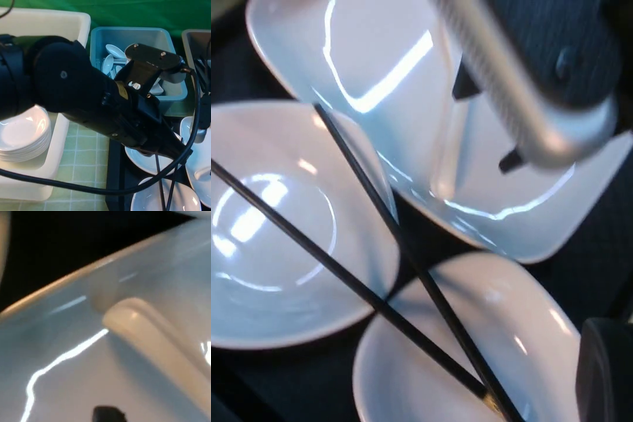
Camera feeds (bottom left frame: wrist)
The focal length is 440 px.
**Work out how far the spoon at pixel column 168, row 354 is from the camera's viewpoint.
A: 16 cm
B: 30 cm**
A

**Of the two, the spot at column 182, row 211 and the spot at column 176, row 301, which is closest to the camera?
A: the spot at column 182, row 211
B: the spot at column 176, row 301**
A

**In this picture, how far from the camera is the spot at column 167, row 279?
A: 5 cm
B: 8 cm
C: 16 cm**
C

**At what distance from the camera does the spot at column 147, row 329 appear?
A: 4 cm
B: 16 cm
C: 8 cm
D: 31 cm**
B

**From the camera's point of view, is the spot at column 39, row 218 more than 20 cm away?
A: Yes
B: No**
B

